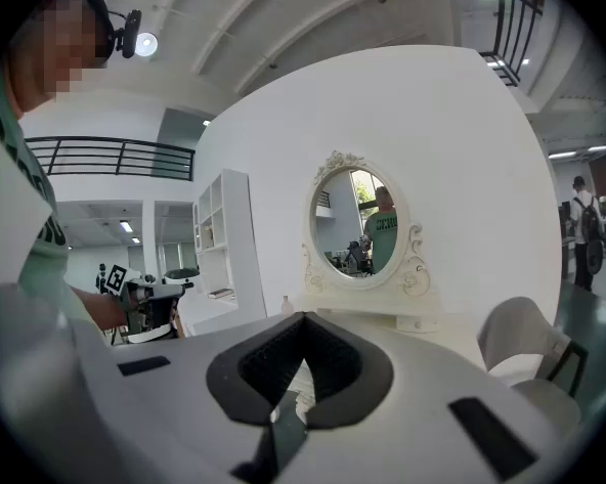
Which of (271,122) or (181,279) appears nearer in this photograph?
(271,122)

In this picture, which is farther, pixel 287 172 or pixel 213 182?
pixel 213 182

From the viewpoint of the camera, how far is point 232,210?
1235 mm

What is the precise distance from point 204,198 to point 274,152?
42.00 inches

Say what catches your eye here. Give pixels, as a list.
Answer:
- oval mirror [360,227]

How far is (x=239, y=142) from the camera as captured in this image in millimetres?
1534

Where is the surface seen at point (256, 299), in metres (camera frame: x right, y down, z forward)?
(-0.398, 0.493, 1.250)

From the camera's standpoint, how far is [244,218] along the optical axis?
1.305 metres

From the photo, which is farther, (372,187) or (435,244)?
(372,187)

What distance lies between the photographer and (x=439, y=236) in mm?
503

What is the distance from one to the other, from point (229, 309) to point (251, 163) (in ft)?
4.287

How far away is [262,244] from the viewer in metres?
1.263

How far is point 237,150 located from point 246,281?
1450mm

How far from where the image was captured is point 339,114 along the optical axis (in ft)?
2.410

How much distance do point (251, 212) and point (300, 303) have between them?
3.078 feet

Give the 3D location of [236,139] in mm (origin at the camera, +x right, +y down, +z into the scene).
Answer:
(-801, -1238, 1574)

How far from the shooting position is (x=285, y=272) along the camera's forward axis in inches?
43.43

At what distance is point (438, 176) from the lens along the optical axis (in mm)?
484
